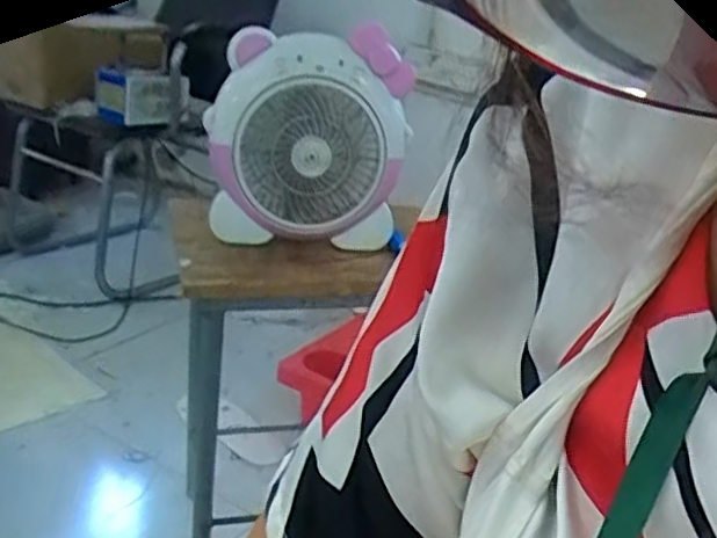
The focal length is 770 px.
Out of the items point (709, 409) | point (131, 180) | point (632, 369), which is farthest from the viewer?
point (131, 180)

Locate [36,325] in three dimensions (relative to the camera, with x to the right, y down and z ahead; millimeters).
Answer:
(-767, 134, 1827)

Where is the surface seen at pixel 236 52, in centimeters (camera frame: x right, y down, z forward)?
(-15.9, -28.0, 99.4)

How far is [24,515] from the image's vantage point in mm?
1322

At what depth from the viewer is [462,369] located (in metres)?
0.26

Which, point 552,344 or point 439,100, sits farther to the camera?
point 439,100

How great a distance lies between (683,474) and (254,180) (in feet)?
2.70

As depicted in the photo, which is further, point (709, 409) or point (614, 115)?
point (614, 115)

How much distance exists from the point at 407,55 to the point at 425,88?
2.14 inches

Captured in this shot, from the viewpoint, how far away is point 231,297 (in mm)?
929

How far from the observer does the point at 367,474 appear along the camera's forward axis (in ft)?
1.04

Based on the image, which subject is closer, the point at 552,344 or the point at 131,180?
the point at 552,344

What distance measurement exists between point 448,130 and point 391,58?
0.15 m

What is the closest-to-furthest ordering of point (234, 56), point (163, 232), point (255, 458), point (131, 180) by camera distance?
point (234, 56), point (255, 458), point (131, 180), point (163, 232)

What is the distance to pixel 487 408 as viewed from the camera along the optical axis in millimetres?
248

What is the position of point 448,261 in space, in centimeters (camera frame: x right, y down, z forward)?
(3.0, -0.3, 25.8)

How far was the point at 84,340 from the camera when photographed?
71.10 inches

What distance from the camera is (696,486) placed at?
19.0 centimetres

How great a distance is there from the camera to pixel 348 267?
996 millimetres

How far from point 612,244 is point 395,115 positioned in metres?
0.79

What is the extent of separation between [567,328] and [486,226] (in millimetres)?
45

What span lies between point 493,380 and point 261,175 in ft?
2.49

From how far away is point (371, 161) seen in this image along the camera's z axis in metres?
1.07
